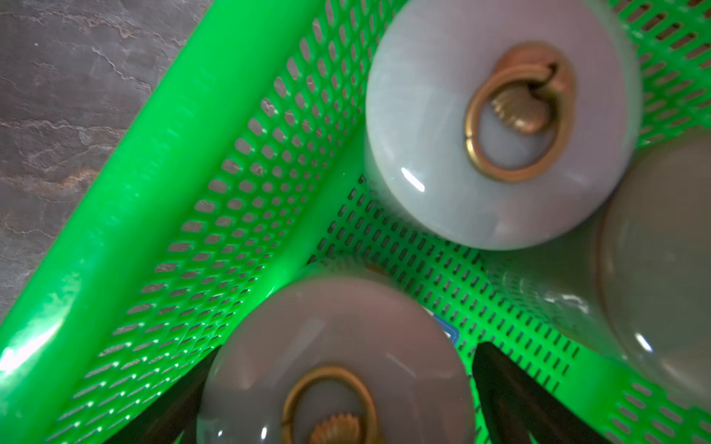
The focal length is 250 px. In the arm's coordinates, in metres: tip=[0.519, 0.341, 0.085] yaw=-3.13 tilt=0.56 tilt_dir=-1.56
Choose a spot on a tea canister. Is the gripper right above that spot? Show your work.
Tea canister: pixel (334, 346)
Going straight down, the gripper lands at: (352, 360)
Offset right in the picture ~ -0.005 m
Offset up in the picture ~ 0.017 m
Picture right, in the arm's axes = (cos(yaw), sin(yaw)) = (cos(-3.13), sin(-3.13)) = (-1.000, -0.012)
Picture up, in the arm's axes = (-sin(yaw), cos(yaw)) = (0.012, -1.000)
Move = offset right * picture right + offset up * picture up = -0.005 * (-1.000, -0.012) + 0.017 * (0.012, -1.000) = (0.005, -0.017) m
Goal = tip + move = (0.519, 0.341) + (0.005, -0.017) = (0.524, 0.324) m
Length of the move = sqrt(0.005**2 + (-0.017)**2) = 0.018 m
Lined up (within 0.02 m)? 0.018 < 0.02, so yes
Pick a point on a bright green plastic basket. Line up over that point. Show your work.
Bright green plastic basket: pixel (126, 199)
Going straight down, the gripper lands at: (352, 360)
Offset right in the picture ~ -0.059 m
Offset up in the picture ~ 0.052 m
Picture right, in the arm's axes = (cos(yaw), sin(yaw)) = (cos(-3.13), sin(-3.13)) = (-1.000, -0.012)
Picture up, in the arm's axes = (-sin(yaw), cos(yaw)) = (0.012, -1.000)
Move = offset right * picture right + offset up * picture up = -0.059 * (-1.000, -0.012) + 0.052 * (0.012, -1.000) = (0.060, -0.051) m
Goal = tip + move = (0.519, 0.341) + (0.060, -0.051) = (0.579, 0.290) m
Length of the move = sqrt(0.060**2 + (-0.051)**2) = 0.079 m
Already lined up (within 0.02 m)? 0.079 >= 0.02, so no
